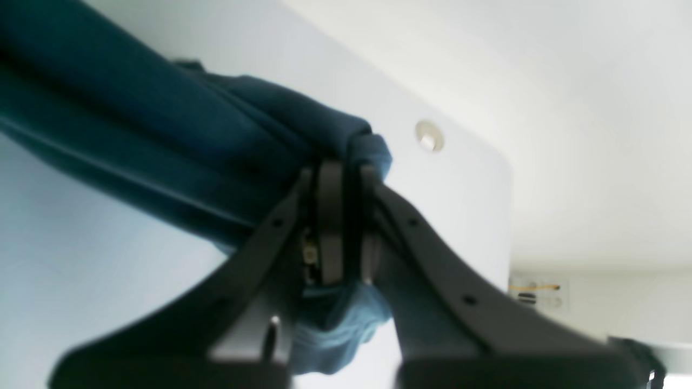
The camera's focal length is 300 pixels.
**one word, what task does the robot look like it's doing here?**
folding

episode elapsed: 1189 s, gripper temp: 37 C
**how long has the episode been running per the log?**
The episode has been running for 1189 s.

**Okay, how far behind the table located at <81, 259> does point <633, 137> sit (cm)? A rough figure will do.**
Approx. 29 cm.

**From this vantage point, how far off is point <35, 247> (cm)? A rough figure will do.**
Approx. 25 cm.

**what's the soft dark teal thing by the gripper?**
a piece of cloth

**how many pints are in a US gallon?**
There are 8 pints in a US gallon.

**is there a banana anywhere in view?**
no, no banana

